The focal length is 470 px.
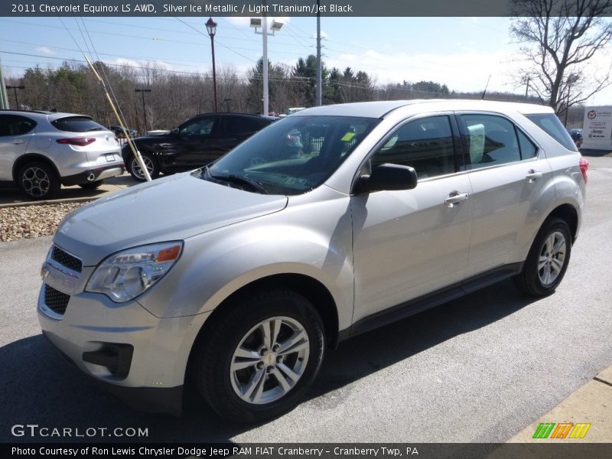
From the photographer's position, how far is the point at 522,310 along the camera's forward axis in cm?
437

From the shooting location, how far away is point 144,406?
7.97 feet

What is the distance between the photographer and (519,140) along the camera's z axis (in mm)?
4254

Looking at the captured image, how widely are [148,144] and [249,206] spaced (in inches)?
391

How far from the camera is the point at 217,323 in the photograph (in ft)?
8.05

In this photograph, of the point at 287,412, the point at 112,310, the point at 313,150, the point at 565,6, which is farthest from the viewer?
the point at 565,6

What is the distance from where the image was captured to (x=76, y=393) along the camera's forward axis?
3041mm

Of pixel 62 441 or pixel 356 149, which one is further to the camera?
pixel 356 149

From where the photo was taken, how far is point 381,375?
3.28 meters

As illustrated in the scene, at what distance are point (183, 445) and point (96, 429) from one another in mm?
550

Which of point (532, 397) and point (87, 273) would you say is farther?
point (532, 397)

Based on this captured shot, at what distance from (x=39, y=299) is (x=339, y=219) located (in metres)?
1.91

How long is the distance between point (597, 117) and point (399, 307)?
3208cm

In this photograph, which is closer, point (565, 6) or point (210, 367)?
point (210, 367)

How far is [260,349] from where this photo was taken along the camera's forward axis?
8.75ft

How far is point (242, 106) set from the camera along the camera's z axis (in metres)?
54.4

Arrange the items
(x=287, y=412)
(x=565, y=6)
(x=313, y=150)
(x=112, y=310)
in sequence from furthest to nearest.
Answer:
1. (x=565, y=6)
2. (x=313, y=150)
3. (x=287, y=412)
4. (x=112, y=310)

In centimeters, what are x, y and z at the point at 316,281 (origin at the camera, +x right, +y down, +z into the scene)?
(6, 31, 282)

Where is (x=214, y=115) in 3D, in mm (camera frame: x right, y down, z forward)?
(-2350, -2939, 12094)

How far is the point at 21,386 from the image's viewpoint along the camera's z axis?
311cm

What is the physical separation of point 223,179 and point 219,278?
1165mm

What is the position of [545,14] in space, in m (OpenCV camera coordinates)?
(14.71, -13.21, 28.86)

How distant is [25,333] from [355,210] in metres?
2.89
